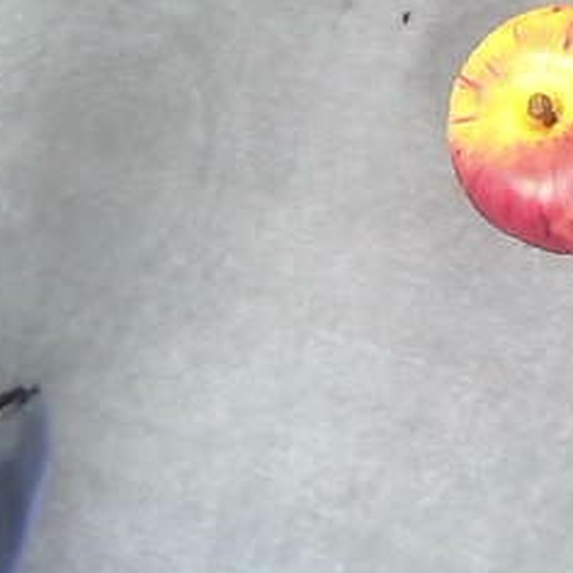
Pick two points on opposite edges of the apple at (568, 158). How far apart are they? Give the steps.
Real size ≈ 7.2 cm
Endpoints: (568, 6), (568, 253)
Size in pixels = 253 - 6 = 247 px
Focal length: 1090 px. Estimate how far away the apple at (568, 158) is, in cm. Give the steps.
Depth = focal length * real size / size in pixels = 1090 * 7.2 / 247 = 31.8 cm
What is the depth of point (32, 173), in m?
0.418
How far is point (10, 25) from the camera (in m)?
0.444
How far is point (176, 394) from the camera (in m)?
0.376
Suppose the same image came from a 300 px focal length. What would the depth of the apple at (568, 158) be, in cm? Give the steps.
Depth = focal length * real size / size in pixels = 300 * 7.2 / 247 = 8.7 cm
